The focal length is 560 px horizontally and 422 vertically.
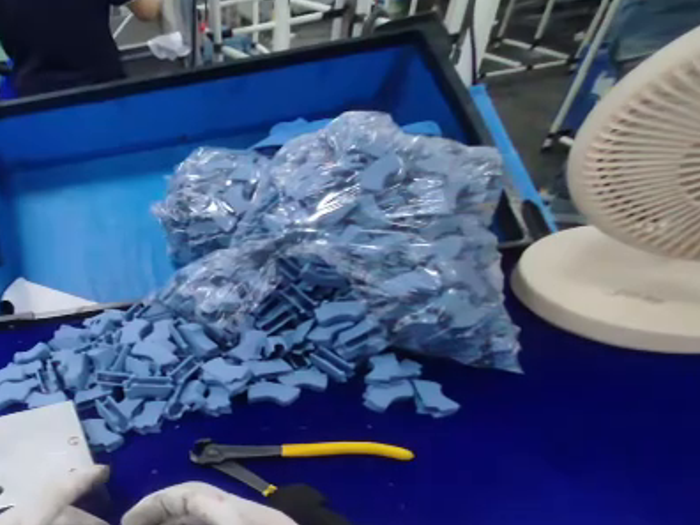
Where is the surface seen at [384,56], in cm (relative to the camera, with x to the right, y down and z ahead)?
(2.4, -34.1, 90.3)

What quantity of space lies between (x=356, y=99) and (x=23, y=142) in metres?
0.482

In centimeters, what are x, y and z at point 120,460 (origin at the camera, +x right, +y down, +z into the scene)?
(-16.9, 20.7, 40.1)

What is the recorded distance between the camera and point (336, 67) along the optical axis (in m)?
0.880

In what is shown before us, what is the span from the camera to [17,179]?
82.7 cm

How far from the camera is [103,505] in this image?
346 mm

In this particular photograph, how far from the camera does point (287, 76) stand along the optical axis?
2.844 ft

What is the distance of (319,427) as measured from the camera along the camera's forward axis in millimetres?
460

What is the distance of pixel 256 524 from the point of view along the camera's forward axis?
25.5cm

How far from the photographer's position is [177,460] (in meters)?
0.403

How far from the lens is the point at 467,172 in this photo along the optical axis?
0.572 metres

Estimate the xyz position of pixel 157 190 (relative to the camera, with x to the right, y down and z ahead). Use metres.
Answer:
(-0.271, -0.150, 0.843)

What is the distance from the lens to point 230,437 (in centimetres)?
42.5
